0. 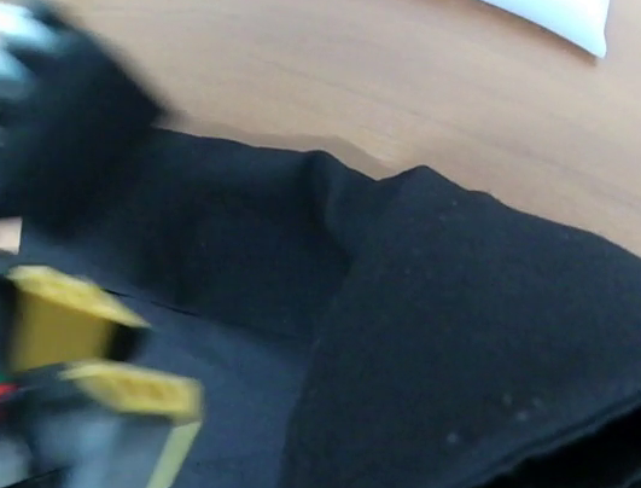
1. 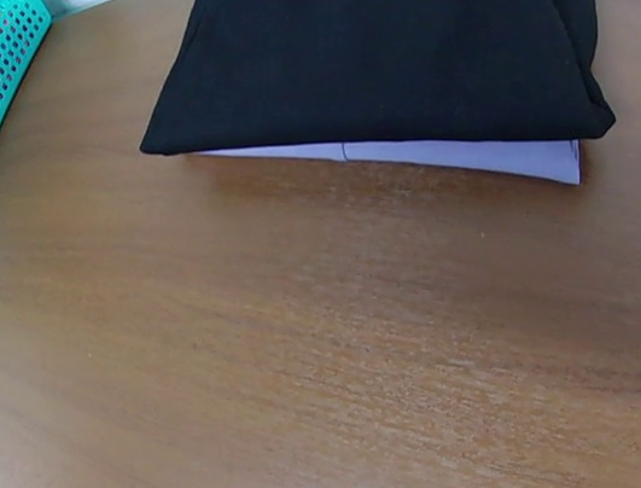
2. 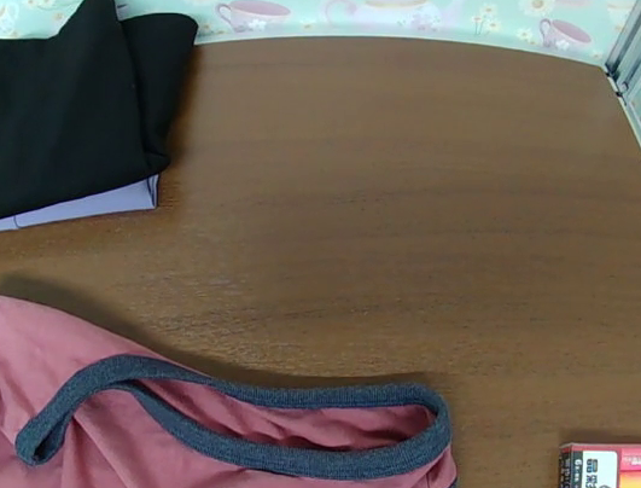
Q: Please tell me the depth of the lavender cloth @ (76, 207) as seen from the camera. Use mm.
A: 341 millimeters
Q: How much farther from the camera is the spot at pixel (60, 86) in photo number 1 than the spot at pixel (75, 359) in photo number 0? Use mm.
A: 217 millimeters
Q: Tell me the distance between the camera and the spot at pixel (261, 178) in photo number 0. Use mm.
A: 262 millimeters
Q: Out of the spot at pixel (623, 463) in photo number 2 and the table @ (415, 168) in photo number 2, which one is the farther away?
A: The table @ (415, 168) in photo number 2
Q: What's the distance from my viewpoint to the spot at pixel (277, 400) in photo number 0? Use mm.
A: 250 millimeters
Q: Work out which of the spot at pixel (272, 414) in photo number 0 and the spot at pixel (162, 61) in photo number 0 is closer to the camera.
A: The spot at pixel (272, 414) in photo number 0
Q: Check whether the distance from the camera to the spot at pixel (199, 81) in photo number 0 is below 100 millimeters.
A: No
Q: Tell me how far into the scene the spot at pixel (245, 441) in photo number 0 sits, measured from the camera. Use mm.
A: 248 millimeters
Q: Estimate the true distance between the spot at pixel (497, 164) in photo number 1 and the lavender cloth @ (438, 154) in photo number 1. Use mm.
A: 28 millimeters
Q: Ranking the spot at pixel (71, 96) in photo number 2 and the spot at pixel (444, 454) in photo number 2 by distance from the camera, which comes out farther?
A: The spot at pixel (71, 96) in photo number 2
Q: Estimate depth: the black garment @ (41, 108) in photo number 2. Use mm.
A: 337 millimeters
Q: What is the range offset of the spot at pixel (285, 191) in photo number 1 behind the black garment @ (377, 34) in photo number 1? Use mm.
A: 42 millimeters
